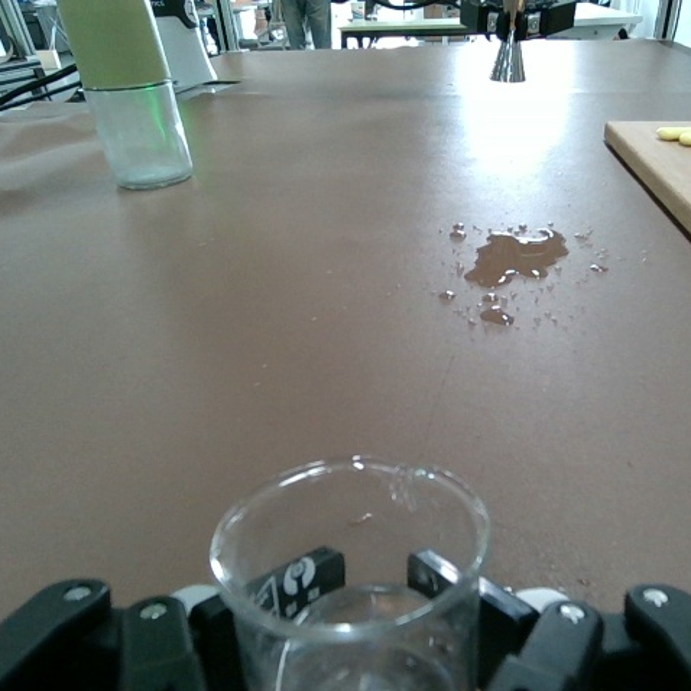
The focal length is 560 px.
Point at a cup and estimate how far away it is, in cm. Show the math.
Pixel: (310, 555)
Edge pixels: (216, 575), (479, 575)
Size in pixels = 479 − 216 = 263 px
Physical size ≈ 5.9 cm
Distance from the camera = focal length × physical size ÷ size in pixels = 560 × 5.9 ÷ 263 = 12.6 cm
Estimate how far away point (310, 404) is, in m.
0.236
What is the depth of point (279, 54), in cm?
145.8
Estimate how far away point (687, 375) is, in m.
0.244
